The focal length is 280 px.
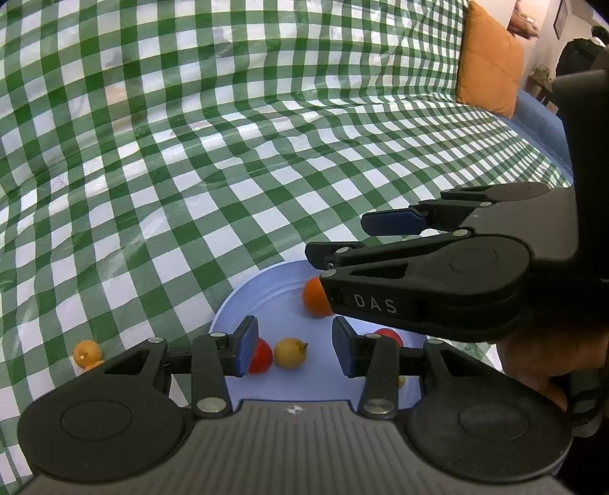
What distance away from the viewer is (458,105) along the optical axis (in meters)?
0.725

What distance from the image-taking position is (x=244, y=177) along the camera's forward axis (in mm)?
344

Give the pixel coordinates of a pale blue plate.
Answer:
[262, 289]

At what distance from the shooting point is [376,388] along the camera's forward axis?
0.066 m

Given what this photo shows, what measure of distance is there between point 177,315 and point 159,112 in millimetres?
325

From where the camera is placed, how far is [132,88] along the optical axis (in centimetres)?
31.1

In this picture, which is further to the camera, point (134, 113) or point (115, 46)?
point (134, 113)

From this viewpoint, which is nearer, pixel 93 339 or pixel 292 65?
pixel 93 339

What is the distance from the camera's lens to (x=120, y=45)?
0.826 ft

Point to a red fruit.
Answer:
(260, 356)

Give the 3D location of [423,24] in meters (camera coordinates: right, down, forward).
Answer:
(0.339, -0.620, 0.521)

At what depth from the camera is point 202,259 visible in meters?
0.269

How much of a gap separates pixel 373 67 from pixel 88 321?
69.9cm

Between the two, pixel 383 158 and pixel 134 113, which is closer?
pixel 134 113

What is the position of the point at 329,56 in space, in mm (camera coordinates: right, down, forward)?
(63, -395, 466)

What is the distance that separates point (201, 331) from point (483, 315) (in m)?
0.220

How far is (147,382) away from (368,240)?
28.9 centimetres

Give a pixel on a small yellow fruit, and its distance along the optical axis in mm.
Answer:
[290,353], 211 mm

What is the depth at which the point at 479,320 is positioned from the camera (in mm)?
67

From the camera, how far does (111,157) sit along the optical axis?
0.329 meters
